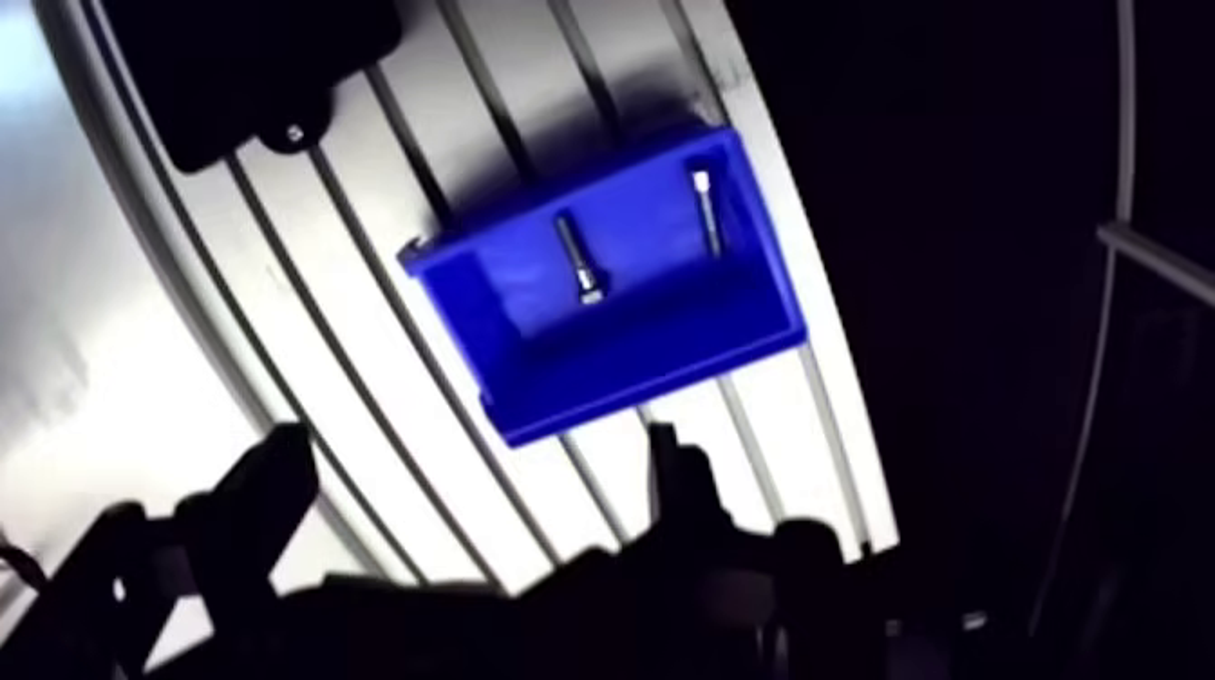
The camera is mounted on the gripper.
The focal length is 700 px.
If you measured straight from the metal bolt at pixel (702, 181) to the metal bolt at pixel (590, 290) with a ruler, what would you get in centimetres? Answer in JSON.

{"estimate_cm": 7.9}

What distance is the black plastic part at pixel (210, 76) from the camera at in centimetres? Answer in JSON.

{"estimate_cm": 30.7}

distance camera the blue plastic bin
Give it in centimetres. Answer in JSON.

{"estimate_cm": 35.4}

